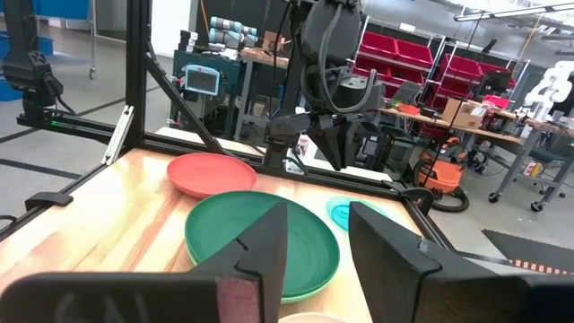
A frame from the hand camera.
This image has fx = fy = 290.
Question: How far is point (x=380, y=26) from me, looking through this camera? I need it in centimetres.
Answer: 426.0 centimetres, roughly.

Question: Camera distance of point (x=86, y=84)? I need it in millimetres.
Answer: Its depth is about 3610 millimetres.

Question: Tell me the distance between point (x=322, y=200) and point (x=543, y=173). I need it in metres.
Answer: I get 4.032 metres.

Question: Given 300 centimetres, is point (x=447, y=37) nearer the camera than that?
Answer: no

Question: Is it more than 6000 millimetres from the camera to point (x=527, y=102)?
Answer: no

